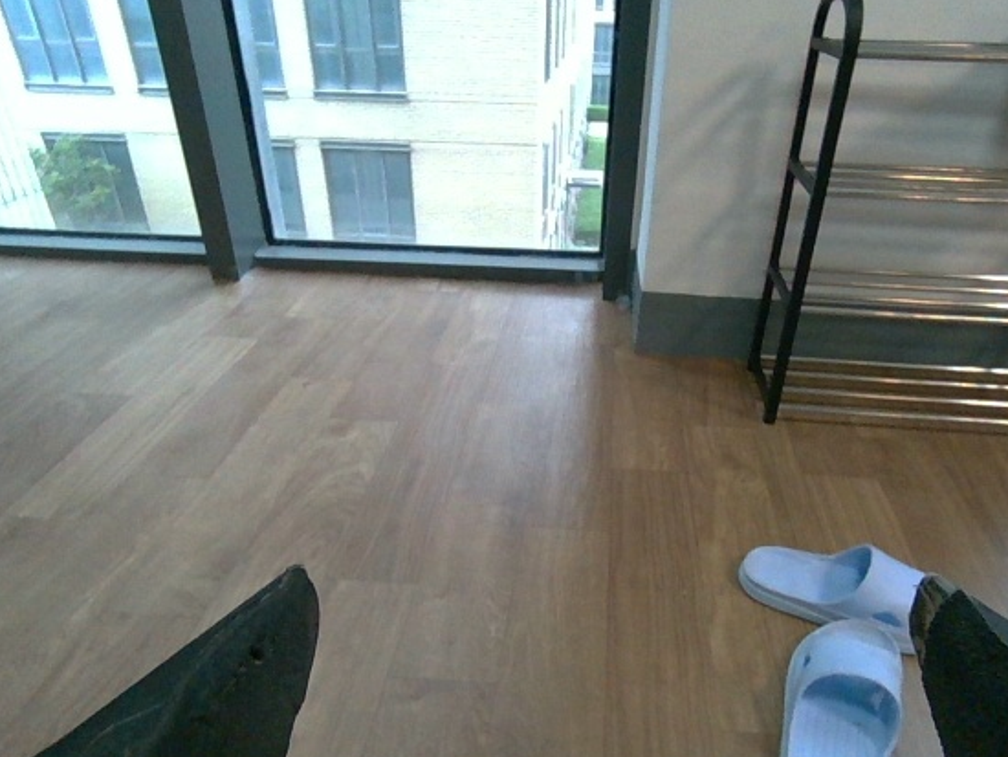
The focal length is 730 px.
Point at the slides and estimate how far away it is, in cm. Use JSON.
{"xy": [842, 732], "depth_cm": 62.6}
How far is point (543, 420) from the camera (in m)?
1.095
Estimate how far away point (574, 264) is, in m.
1.567
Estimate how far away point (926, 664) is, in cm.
9.4
